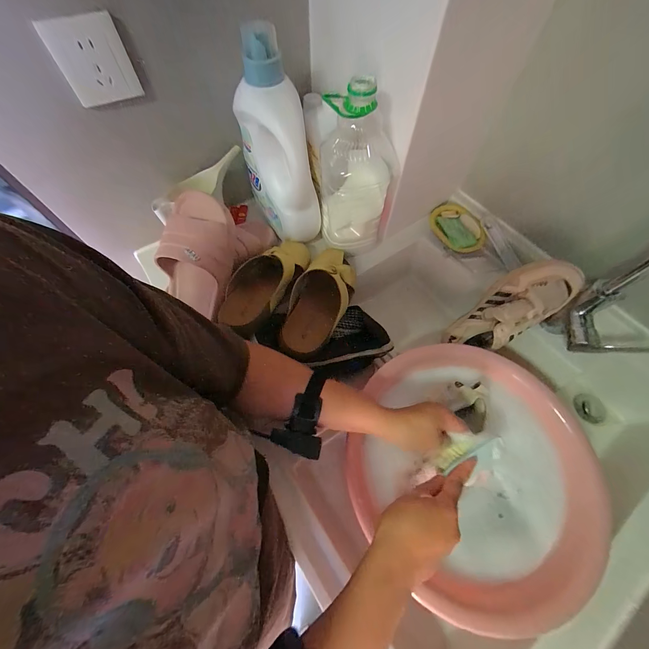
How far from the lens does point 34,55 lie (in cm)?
36.8

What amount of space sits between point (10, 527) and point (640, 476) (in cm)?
73.8

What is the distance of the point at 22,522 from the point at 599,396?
83.7 cm

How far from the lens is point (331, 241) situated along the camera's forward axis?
58.0cm

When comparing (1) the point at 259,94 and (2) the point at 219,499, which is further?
(1) the point at 259,94

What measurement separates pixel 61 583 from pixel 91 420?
77 millimetres

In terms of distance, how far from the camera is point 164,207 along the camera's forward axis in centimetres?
53.0

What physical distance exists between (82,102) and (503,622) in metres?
0.896

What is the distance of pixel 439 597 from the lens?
0.357 meters

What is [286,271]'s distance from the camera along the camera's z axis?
20.14 inches

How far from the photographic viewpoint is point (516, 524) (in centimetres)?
42.1

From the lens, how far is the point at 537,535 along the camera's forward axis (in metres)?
0.407

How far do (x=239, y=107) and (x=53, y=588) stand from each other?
0.574 meters

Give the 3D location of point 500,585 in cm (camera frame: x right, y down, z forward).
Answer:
(23.4, 34.8, 37.4)

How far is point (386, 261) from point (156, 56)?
0.524m

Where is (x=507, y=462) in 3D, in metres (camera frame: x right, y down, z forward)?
(0.302, 0.228, 0.464)

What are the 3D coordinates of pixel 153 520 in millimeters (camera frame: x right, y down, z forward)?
(-107, 123, 177)

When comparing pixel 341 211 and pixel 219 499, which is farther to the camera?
pixel 341 211

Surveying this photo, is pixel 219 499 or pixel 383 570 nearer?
pixel 219 499

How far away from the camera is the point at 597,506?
1.300 ft

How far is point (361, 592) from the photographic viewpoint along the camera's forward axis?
0.262m

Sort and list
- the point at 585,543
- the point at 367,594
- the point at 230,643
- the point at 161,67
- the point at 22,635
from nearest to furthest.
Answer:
the point at 22,635
the point at 230,643
the point at 367,594
the point at 585,543
the point at 161,67

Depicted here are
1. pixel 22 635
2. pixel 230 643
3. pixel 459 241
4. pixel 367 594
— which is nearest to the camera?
pixel 22 635
